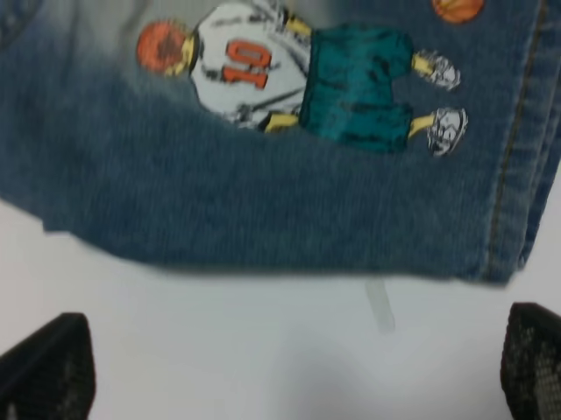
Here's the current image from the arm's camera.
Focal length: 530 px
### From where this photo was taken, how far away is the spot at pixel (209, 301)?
around 28.3 cm

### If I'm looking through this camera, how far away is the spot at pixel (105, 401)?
around 28.5 cm

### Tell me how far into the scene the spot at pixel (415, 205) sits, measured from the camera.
around 27.4 cm

